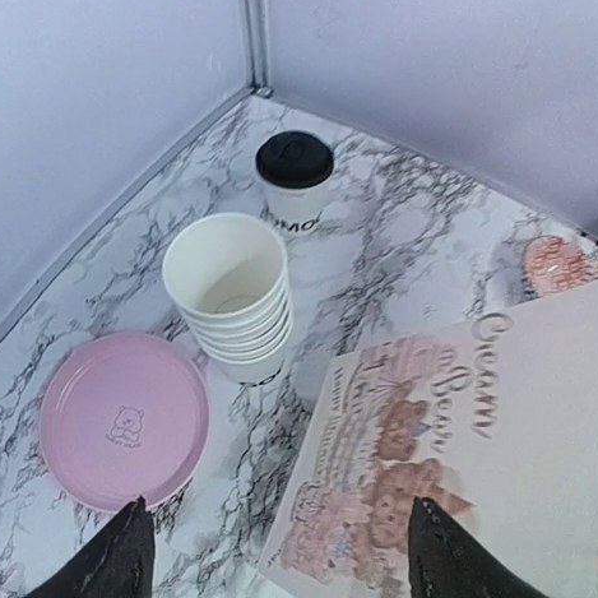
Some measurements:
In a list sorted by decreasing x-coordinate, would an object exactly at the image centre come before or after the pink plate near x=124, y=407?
Before
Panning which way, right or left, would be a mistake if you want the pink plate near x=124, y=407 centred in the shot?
Right
